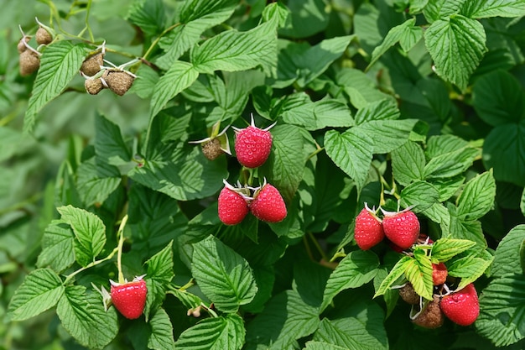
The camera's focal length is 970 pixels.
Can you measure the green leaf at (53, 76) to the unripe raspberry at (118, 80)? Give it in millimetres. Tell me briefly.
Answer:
Roughly 39 millimeters in a straight line.
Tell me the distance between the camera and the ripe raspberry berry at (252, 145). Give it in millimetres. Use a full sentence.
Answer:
The camera is 519 millimeters from the ripe raspberry berry at (252, 145).
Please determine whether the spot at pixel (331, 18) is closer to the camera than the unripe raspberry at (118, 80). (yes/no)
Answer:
No
